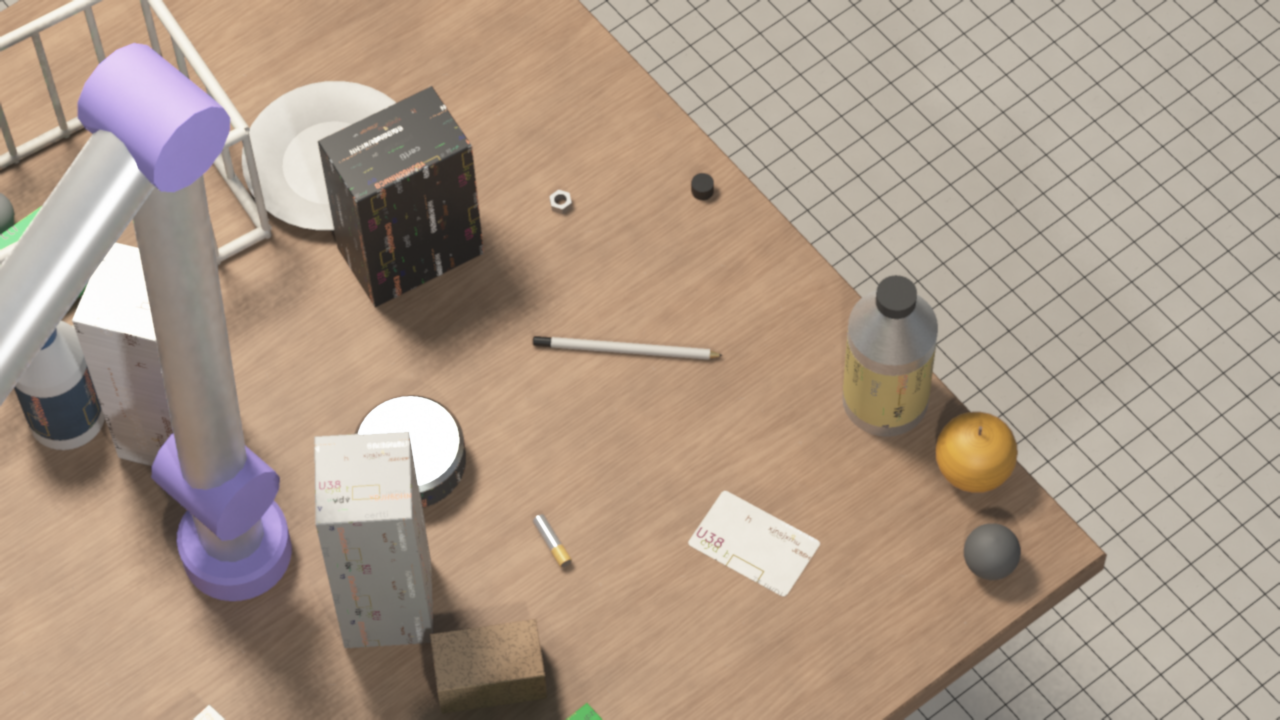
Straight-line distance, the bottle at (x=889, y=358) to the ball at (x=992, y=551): 0.16 m.
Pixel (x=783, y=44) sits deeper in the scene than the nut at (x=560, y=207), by 0.91 m.
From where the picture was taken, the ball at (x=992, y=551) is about 2.37 m away.
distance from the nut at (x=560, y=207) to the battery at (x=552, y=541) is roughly 0.30 m
